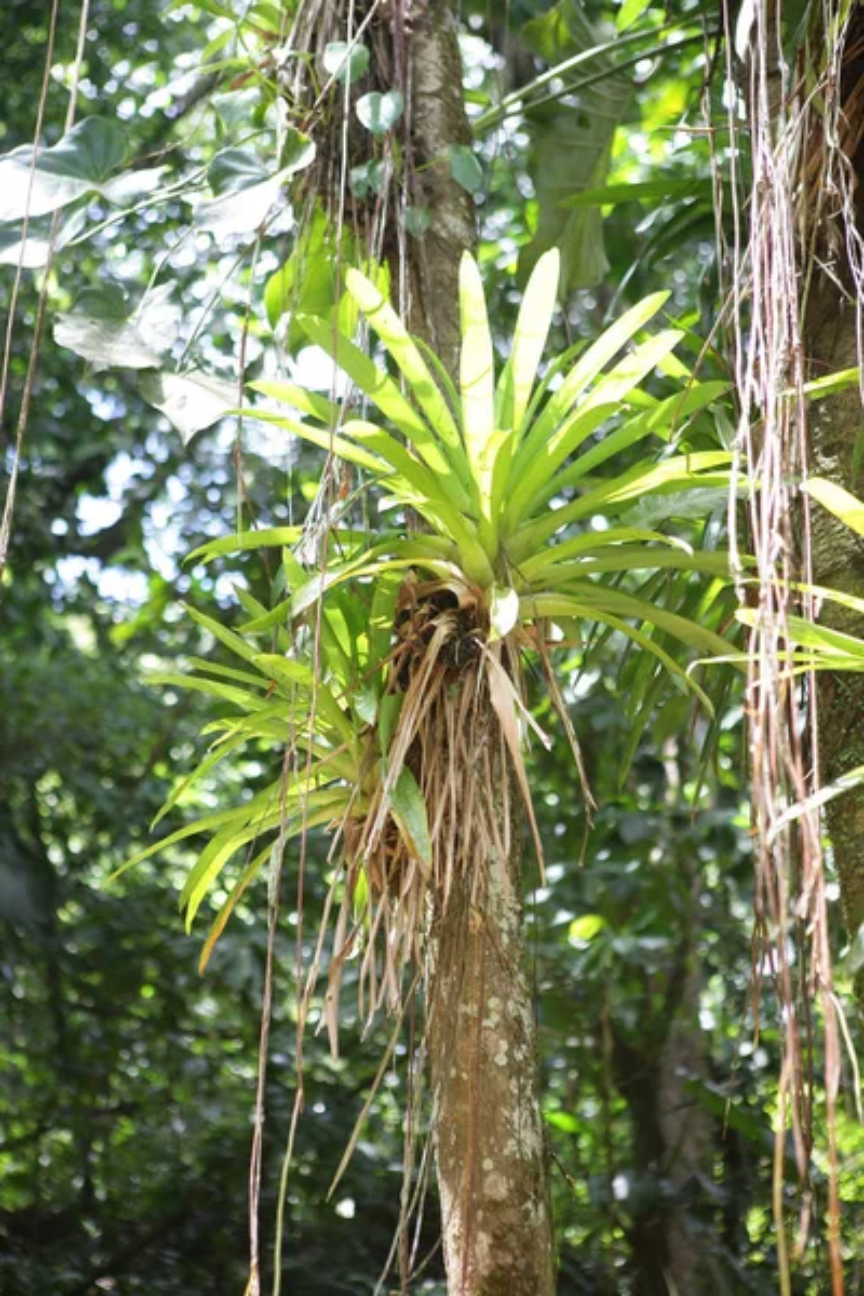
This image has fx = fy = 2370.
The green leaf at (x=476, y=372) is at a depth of 2.94 m.
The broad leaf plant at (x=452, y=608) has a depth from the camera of 3.06 m.
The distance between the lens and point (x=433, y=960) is 3.01 m.
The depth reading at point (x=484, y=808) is 2.99 m.
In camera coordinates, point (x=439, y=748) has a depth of 3.02 m.
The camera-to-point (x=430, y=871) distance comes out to 2.96 m.
